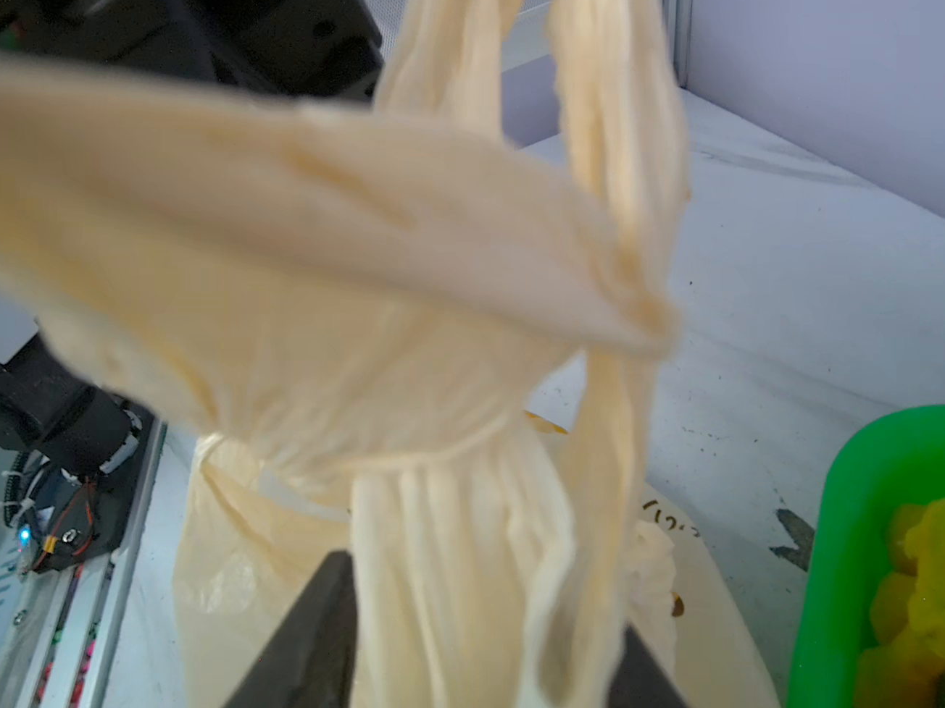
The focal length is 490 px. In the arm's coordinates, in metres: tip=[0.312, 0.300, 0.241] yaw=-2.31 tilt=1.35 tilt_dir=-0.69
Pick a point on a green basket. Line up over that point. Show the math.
Green basket: pixel (927, 454)
Where the gripper would land: below the image
Gap right in the image ≈ 0.185 m
Gap up in the image ≈ 0.076 m
Image right, in the arm's axes = (cos(yaw), sin(yaw)) = (cos(-2.31), sin(-2.31)) = (-0.674, -0.739)
Image up, in the arm's axes = (-sin(yaw), cos(yaw)) = (0.739, -0.674)
Move = gap right × image right + gap up × image up = 0.185 × (-0.674, -0.739) + 0.076 × (0.739, -0.674) = (-0.069, -0.188) m
Goal = tip + move = (0.312, 0.300) + (-0.069, -0.188) = (0.243, 0.112) m
Length of the move = √((-0.069)² + (-0.188)²) = 0.200 m
Lined up before the move (within 0.02 m)? 0.200 ≥ 0.02, so no
